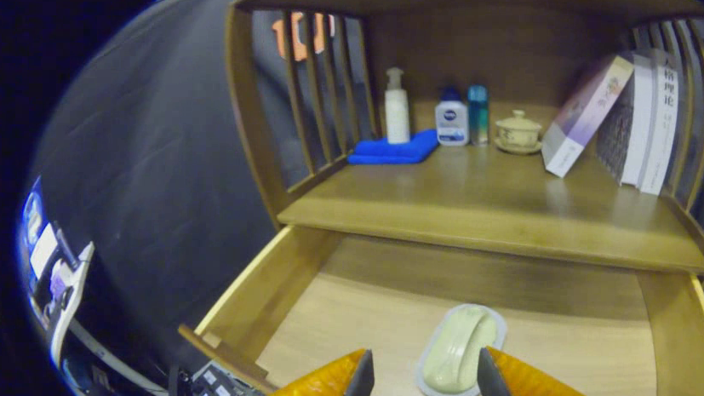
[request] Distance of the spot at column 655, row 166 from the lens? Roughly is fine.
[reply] About 8 inches from the camera.
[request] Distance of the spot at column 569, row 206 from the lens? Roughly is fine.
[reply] About 9 inches from the camera.
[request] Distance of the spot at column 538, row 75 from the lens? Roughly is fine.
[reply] About 14 inches from the camera.
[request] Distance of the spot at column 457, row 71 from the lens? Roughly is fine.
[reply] About 18 inches from the camera.
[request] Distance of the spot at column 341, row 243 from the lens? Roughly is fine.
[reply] About 18 inches from the camera.
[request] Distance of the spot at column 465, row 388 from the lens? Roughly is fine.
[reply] About 7 inches from the camera.
